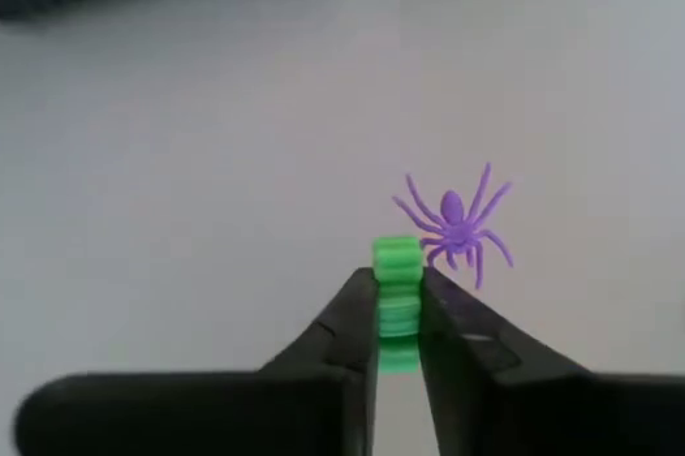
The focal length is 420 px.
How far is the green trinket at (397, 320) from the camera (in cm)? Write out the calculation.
Physical size ≈ 3.3 cm
Opposite edges: (397, 237), (397, 371)
Apparent size = 371 − 237 = 134 px
Depth = focal length × physical size ÷ apparent size = 420 × 3.3 ÷ 134 = 10.3 cm
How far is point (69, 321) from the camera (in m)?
0.172
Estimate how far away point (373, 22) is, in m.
0.205
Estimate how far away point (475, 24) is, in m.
0.211
